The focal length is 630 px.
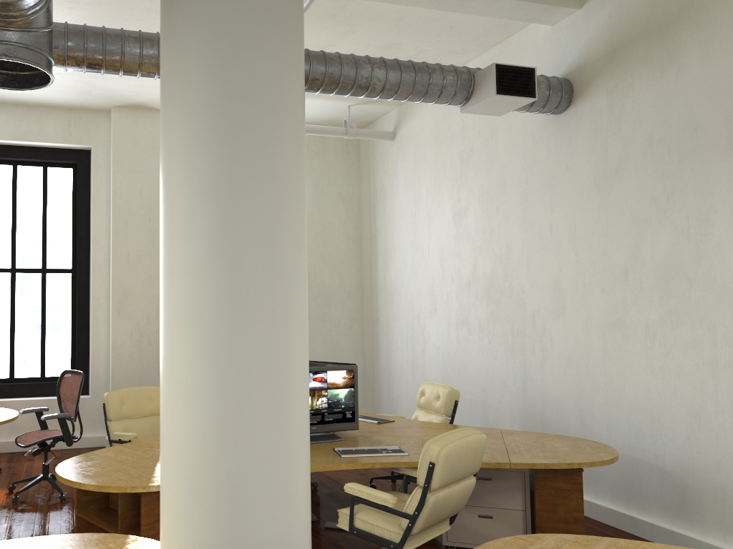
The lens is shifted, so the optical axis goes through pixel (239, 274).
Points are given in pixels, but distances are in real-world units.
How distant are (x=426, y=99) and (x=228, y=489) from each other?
13.8 feet

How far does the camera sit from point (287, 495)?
2.01 m

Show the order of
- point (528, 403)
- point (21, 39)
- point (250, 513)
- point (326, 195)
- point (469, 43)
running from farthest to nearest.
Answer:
point (326, 195), point (469, 43), point (528, 403), point (21, 39), point (250, 513)

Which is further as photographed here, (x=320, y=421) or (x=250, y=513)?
(x=320, y=421)

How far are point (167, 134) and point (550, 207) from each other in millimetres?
4737

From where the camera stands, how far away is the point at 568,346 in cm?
554

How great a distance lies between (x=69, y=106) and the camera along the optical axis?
27.3 feet

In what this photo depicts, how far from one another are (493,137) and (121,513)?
16.9 ft

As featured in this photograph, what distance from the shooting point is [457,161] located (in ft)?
23.4

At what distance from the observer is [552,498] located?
163 inches

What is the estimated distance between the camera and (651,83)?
15.7 feet

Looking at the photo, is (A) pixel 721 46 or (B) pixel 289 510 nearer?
(B) pixel 289 510

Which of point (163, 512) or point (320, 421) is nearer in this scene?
point (163, 512)

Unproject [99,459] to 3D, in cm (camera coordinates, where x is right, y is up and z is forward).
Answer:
(-94, -124, 425)

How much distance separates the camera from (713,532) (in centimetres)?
429

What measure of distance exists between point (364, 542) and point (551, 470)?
1.43 meters

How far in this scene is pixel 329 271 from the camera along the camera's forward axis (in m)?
9.26

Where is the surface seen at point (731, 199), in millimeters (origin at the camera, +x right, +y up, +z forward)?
(3251, 499, 4192)

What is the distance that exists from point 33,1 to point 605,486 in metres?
5.45

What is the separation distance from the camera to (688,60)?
449 centimetres

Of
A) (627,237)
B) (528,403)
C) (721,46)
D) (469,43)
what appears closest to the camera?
(721,46)

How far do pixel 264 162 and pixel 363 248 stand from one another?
751cm

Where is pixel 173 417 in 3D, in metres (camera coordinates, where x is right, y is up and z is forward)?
(-0.21, -0.46, 2.06)
